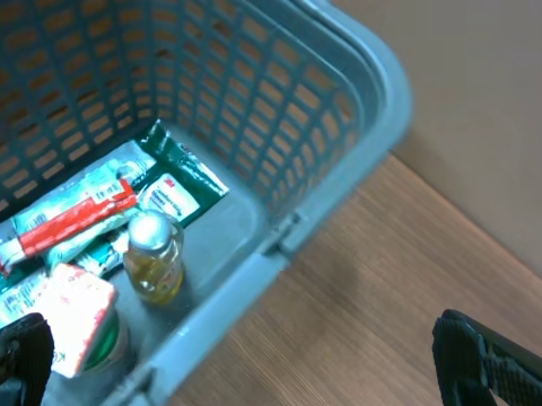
The left-right offset of the basket near (25, 84) with respect to the end effector is 195mm left.
Along where the gripper points, the separation between its tips and the basket near (25, 84) is 267mm.
The lateral offset of the yellow bottle near (154, 255) from the gripper fingertips is 66mm left.
Seen from the wrist camera, the basket near (25, 84) sits off the gripper axis vertically, at 26mm up.
